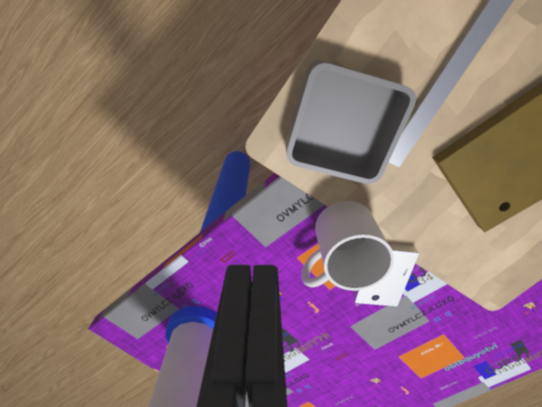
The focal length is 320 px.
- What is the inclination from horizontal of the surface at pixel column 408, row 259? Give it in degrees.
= 0
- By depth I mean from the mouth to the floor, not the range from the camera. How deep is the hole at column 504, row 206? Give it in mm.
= 12
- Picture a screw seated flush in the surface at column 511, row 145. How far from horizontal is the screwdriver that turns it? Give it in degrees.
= 90
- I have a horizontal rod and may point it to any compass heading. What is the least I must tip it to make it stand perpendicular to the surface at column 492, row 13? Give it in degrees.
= 90
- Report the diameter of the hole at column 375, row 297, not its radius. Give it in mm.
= 12
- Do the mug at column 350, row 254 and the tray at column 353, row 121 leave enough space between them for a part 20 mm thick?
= yes
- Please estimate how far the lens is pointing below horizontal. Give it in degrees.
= 62
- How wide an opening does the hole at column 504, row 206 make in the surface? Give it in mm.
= 13
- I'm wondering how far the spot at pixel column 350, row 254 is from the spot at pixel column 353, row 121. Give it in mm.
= 168
